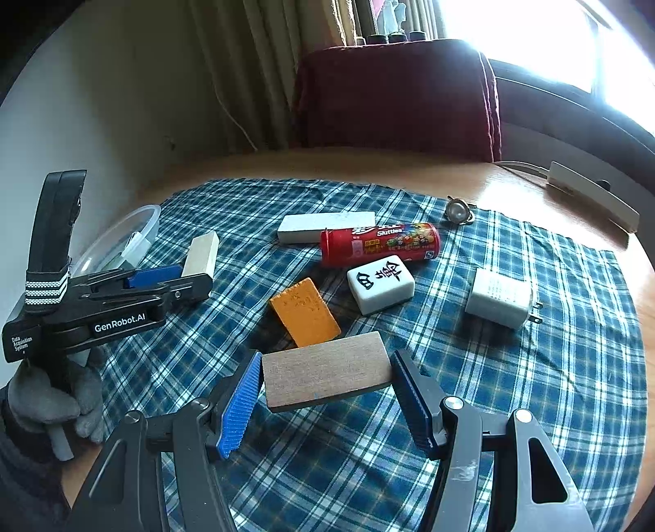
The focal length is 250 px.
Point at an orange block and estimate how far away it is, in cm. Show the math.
Pixel: (301, 307)
Edge pixels: (286, 328), (325, 304)
Apparent size = sqrt((325 - 286)**2 + (328 - 304)**2) = 46 px
Actual size ~ 2.9 cm
Depth = focal length * actual size / apparent size = 250 * 2.9 / 46 = 15.8 cm
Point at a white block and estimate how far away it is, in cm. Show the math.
Pixel: (383, 283)
Edge pixels: (373, 262), (390, 306)
Apparent size = sqrt((390 - 373)**2 + (306 - 262)**2) = 47 px
Actual size ~ 3.3 cm
Depth = focal length * actual size / apparent size = 250 * 3.3 / 47 = 17.6 cm
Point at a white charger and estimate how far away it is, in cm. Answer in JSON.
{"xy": [503, 300], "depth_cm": 13.1}
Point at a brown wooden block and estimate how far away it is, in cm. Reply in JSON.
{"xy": [310, 375], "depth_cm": 10.8}
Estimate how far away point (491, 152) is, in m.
0.326
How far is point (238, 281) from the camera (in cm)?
21.1
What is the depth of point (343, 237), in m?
0.180
